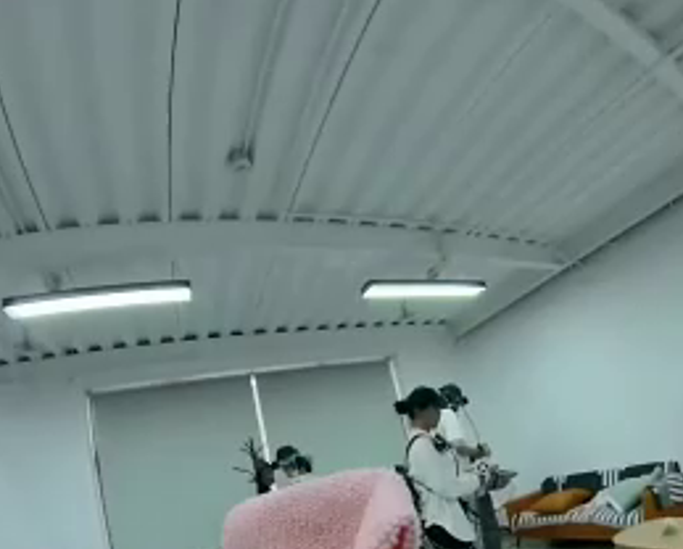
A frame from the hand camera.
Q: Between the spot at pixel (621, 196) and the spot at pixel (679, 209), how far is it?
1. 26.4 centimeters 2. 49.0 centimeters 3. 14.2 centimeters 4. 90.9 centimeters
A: 2.
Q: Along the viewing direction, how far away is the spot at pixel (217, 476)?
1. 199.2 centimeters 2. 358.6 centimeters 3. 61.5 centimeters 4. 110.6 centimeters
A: 2.
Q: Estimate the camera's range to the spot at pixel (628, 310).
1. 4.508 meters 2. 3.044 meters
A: 2.
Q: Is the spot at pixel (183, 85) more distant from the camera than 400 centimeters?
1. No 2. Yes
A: 1.
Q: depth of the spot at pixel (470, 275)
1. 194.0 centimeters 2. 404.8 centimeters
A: 2.
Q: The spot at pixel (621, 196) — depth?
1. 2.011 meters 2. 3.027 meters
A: 2.
